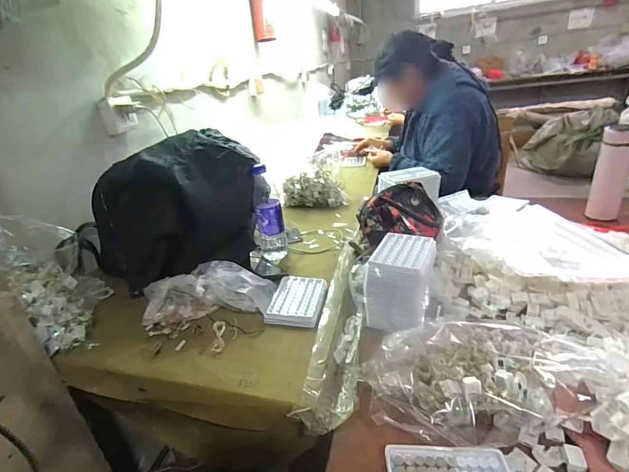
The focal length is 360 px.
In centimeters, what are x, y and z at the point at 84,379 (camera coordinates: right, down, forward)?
(-39.9, 24.8, 59.3)

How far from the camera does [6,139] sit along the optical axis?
0.743 m

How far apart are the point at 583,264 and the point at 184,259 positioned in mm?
731

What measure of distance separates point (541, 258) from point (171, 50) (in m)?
1.257

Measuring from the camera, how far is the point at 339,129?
226.2 centimetres

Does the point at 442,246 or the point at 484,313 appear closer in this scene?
the point at 484,313

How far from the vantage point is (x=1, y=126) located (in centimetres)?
73.8

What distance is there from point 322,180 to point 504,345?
0.722m

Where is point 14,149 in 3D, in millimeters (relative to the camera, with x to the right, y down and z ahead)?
(-678, -194, 757)

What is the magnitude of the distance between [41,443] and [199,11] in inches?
57.65

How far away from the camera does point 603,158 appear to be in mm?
956

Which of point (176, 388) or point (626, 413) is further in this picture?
point (176, 388)

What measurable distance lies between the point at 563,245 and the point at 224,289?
664 mm

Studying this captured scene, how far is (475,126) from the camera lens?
126.3 cm

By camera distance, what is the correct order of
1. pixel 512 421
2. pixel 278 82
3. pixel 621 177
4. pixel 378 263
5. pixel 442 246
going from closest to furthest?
pixel 512 421 < pixel 378 263 < pixel 442 246 < pixel 621 177 < pixel 278 82

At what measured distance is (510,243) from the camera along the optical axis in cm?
76.4

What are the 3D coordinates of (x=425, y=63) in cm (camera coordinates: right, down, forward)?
(40.3, -63.8, 136.5)

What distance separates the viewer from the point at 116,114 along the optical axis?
970 mm

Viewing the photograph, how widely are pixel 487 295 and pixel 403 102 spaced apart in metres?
0.998

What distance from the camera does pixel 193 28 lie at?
132.7 centimetres

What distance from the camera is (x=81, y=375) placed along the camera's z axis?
0.600 m

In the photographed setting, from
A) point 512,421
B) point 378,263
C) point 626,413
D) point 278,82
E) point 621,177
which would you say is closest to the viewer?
point 626,413

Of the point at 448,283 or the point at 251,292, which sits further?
the point at 448,283
